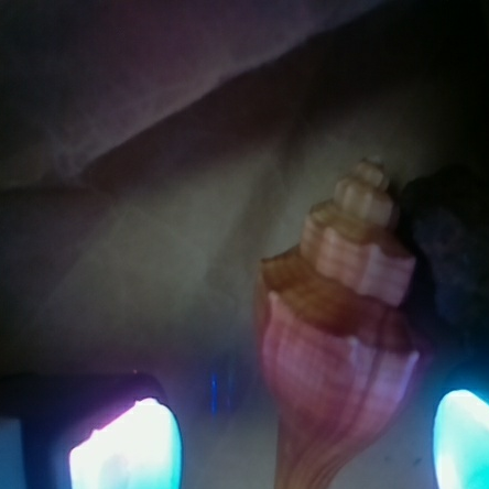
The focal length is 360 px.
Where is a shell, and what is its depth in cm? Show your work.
Position in the image: (337, 351)
Endpoints: (259, 348), (413, 339)
Size in pixels = sqrt((413 - 259)^2 + (348 - 339)^2) = 154 px
Real size: about 2.6 cm
Distance from the camera = focal length * real size / size in pixels = 360 * 2.6 / 154 = 6.1 cm
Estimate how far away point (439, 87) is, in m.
0.08
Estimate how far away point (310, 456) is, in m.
0.07
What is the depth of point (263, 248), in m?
0.08
